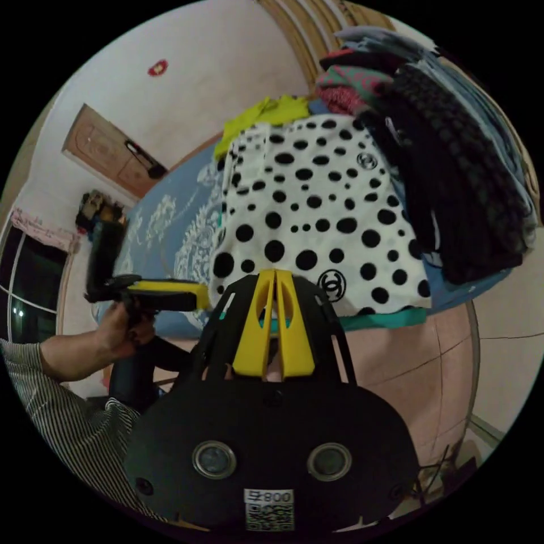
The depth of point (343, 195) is 31.7 cm.
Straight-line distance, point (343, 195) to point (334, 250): 14.1 cm.
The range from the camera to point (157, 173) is 193.6 cm.
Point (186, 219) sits 58.1 cm from the camera.
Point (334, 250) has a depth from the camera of 30.0 cm.
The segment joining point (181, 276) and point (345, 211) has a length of 52.4 cm.
